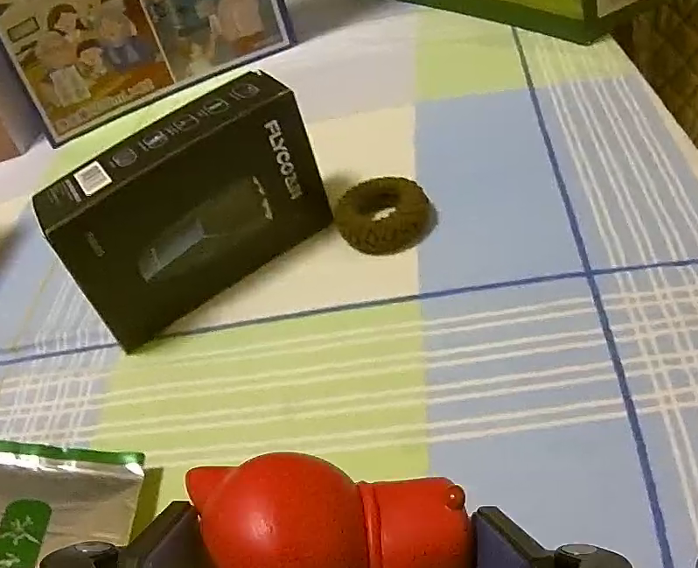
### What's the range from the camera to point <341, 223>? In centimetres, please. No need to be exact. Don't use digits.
Thirty-two centimetres.

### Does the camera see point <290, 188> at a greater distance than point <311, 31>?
No.

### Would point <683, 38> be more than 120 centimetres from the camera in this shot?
No.

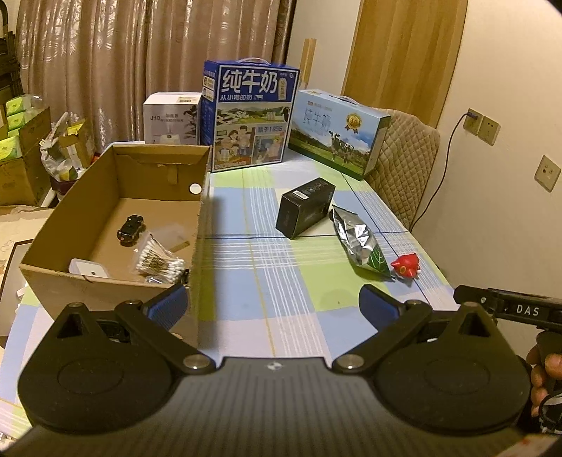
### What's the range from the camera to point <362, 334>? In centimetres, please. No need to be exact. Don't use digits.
Thirty-five centimetres.

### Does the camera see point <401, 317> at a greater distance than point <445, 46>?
No.

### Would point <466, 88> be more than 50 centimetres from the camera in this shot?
Yes.

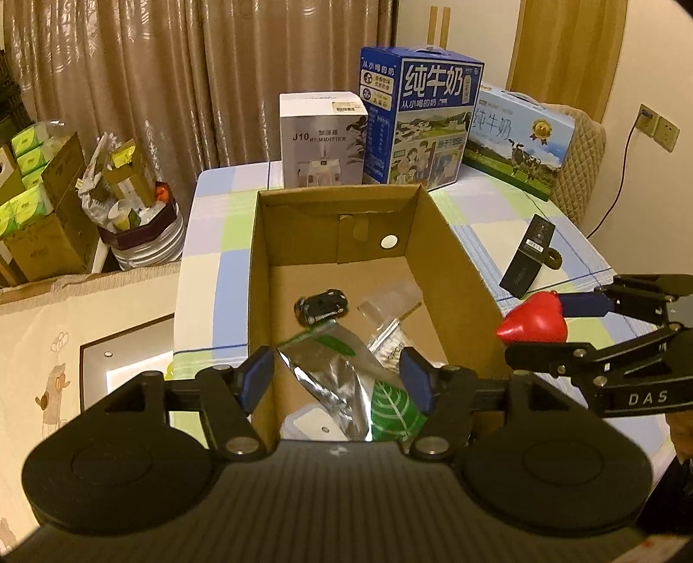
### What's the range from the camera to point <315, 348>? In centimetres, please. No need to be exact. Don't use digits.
Thirty-five centimetres.

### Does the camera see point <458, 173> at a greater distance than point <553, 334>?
Yes.

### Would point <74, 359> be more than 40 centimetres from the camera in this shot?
Yes.

